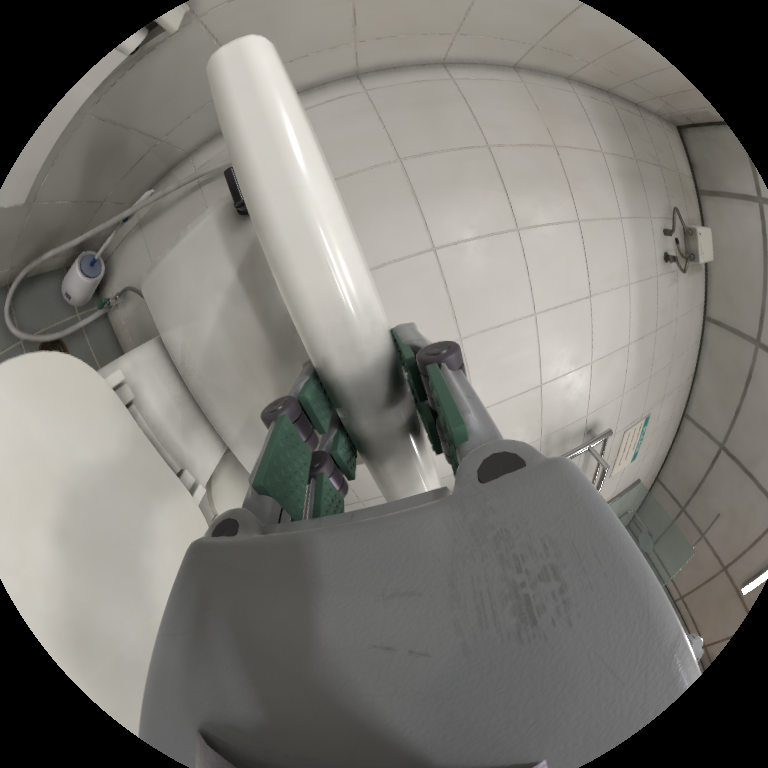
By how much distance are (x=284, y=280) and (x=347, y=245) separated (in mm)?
26

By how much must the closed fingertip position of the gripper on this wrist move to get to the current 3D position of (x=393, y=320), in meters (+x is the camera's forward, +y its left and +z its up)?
(0.380, -0.024, 0.133)

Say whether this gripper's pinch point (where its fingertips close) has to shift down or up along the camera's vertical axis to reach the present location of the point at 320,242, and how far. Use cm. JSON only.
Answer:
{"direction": "up", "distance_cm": 5.5}

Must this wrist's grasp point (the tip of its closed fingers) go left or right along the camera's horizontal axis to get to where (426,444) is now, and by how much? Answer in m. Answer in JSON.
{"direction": "right", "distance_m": 0.027}

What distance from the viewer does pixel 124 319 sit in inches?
17.14

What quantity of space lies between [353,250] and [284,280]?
27mm

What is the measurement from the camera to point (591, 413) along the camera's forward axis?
0.665 m

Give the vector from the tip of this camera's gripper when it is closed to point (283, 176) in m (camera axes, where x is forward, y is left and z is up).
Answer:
(-0.064, 0.030, 0.078)

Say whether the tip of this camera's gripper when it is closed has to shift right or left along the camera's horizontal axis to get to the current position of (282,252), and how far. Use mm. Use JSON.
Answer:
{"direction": "left", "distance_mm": 31}

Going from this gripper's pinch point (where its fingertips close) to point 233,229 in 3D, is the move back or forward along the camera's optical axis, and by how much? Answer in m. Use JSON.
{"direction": "forward", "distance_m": 0.117}

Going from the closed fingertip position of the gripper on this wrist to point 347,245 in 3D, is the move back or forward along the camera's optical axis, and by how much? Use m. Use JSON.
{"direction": "back", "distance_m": 0.045}

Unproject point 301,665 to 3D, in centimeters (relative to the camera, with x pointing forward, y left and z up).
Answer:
(1.6, 1.0, -3.3)

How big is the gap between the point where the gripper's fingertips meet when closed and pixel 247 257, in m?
0.269

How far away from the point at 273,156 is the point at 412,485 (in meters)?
0.161

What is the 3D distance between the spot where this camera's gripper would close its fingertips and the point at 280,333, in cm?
23.6

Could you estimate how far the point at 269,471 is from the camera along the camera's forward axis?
2.41 inches

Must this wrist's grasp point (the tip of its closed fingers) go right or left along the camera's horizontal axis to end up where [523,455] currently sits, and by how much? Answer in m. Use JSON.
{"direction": "right", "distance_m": 0.028}

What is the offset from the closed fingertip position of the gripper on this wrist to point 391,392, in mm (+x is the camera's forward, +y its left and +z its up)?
(-22, -8, 3)

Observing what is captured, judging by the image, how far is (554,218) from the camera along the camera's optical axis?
1.353 ft

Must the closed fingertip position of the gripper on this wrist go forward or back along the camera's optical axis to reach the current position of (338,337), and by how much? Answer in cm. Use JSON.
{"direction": "back", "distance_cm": 3.5}
